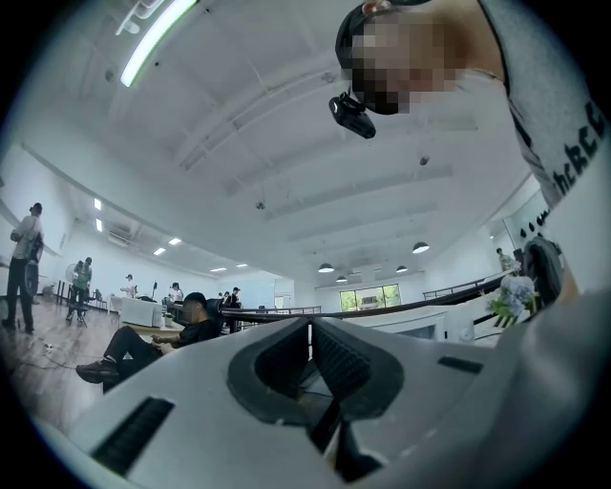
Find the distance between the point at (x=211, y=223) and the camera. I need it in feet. ~9.1 ft.
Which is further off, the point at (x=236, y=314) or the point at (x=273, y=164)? The point at (x=273, y=164).
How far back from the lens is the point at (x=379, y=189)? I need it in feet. ~10.4 ft.
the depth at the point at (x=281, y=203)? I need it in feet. ~11.9 ft.
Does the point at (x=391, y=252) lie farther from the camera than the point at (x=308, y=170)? Yes.
